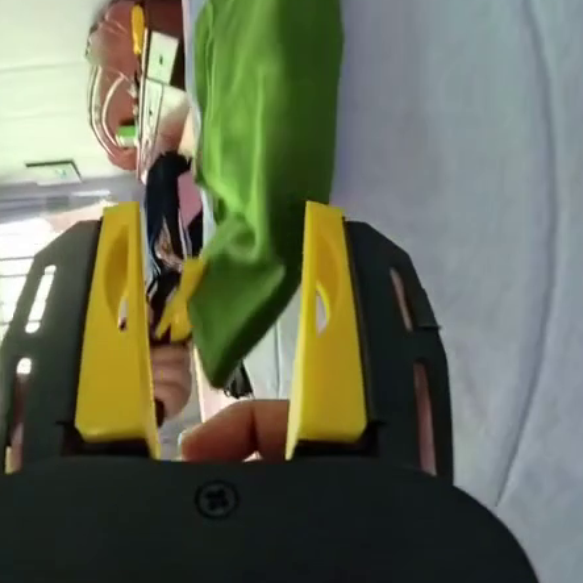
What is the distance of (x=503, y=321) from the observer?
14.7 centimetres

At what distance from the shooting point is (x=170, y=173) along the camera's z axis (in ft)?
5.30

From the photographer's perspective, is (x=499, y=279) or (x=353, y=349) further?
(x=499, y=279)

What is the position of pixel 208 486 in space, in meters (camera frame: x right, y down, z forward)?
(-0.011, 0.030, 0.052)

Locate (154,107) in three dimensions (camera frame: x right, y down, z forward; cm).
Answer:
(-73.6, -99.9, 172.9)

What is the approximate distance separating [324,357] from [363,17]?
0.667ft

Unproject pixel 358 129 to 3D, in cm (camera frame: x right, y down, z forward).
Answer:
(4.5, -9.8, 21.3)

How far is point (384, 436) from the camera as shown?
68 millimetres

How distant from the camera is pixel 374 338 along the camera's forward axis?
82 millimetres

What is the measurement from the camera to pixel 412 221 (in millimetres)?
188

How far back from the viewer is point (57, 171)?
292.4cm

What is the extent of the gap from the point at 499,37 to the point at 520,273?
0.09 m

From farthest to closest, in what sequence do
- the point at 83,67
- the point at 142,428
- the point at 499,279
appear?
the point at 83,67
the point at 499,279
the point at 142,428

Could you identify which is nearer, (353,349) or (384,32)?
(353,349)

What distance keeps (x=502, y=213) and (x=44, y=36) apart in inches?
75.49

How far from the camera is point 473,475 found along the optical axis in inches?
6.56

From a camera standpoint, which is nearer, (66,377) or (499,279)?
(66,377)

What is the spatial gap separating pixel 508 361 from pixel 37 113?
105.34 inches

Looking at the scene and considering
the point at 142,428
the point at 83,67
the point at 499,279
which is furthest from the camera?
the point at 83,67

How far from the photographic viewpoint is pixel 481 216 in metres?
0.15

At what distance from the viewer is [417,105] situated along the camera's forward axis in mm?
165

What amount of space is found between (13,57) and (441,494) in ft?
6.95

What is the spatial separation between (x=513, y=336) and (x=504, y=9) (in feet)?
0.43
